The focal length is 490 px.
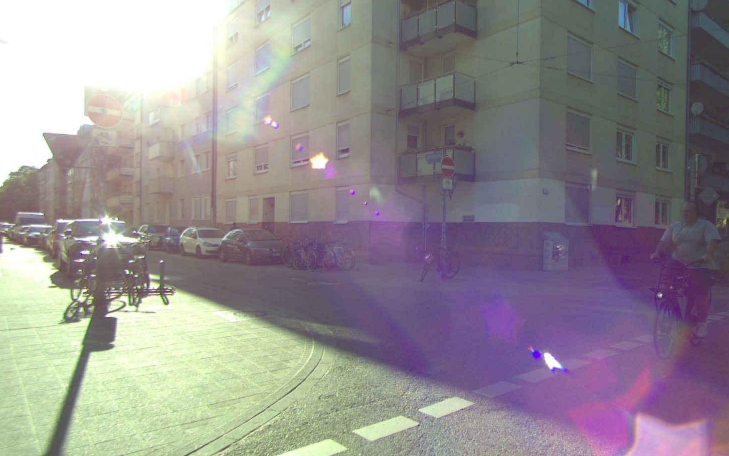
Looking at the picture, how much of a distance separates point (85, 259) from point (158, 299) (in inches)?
59.1

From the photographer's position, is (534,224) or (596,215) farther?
(596,215)

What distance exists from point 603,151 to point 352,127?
34.3ft

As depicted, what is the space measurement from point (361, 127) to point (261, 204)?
998 centimetres

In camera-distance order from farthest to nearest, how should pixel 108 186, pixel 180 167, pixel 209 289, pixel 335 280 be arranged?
1. pixel 108 186
2. pixel 180 167
3. pixel 335 280
4. pixel 209 289

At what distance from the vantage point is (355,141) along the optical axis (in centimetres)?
2102

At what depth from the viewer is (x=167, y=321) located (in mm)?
7955

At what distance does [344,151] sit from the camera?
23632 mm

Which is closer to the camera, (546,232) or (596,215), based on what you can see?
(546,232)

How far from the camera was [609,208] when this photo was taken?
19876 millimetres

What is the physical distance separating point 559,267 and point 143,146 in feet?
142

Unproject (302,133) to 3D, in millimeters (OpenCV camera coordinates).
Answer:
(-2995, -4461, 24797)

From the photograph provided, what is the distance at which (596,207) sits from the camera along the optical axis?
19256 mm

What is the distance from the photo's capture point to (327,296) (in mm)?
10552

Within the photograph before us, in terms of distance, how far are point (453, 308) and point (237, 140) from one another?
82.3 feet

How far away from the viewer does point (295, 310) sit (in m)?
9.05

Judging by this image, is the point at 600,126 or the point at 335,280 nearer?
the point at 335,280

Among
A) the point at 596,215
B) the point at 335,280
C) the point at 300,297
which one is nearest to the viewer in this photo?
the point at 300,297

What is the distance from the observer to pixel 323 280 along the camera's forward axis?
13894mm

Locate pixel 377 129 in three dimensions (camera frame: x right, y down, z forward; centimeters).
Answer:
(54, -385, 2029)

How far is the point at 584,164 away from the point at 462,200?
4.89m

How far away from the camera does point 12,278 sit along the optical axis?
538 inches

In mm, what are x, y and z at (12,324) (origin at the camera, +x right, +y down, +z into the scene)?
(-5080, 1346, 7581)
